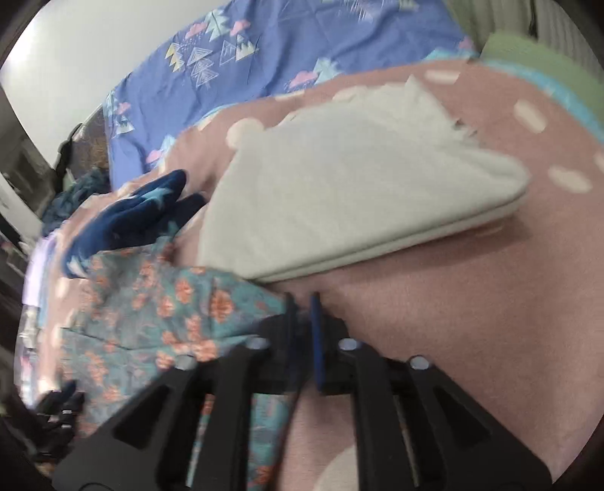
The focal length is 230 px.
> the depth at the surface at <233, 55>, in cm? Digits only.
56.3
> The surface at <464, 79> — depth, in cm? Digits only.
27.4
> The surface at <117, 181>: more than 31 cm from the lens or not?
Yep
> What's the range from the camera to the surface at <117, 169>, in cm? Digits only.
68.5
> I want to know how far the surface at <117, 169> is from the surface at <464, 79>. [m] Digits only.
1.130
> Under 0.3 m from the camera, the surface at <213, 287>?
Yep
